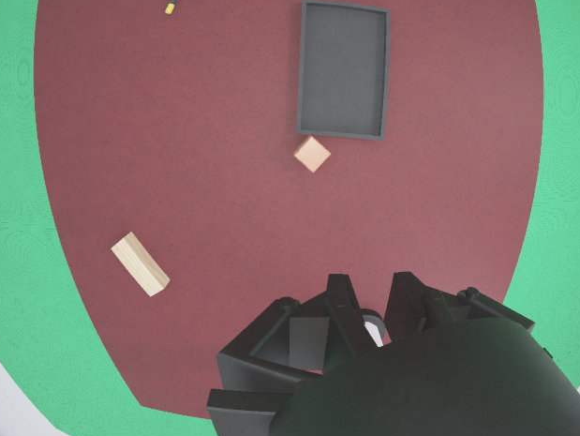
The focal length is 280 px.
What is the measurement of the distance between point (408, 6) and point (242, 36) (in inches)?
8.80

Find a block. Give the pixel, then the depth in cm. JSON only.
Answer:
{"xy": [311, 153], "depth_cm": 31.7}

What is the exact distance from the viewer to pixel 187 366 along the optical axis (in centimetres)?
50.2

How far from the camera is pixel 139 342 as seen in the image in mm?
486

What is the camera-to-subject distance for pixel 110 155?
35.1 centimetres

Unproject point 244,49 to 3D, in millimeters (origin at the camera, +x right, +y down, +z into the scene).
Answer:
(-56, -209, 301)

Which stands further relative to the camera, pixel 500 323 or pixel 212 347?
pixel 212 347

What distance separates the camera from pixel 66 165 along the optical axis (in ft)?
1.167

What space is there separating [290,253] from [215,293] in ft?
0.469

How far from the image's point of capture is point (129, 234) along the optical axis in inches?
15.20

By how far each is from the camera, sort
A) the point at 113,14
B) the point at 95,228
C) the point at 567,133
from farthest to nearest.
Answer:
the point at 567,133 > the point at 95,228 > the point at 113,14

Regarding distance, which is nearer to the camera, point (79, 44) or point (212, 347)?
point (79, 44)

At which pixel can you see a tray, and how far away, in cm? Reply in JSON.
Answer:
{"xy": [343, 69], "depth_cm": 30.6}

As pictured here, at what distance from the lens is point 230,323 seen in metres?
0.450

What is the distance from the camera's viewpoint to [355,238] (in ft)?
1.273

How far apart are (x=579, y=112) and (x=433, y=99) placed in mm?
1721

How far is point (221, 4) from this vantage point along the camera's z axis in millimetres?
278

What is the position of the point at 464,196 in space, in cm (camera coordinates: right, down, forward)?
(25.9, -3.1, 36.1)

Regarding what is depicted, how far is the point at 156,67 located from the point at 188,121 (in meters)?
0.093
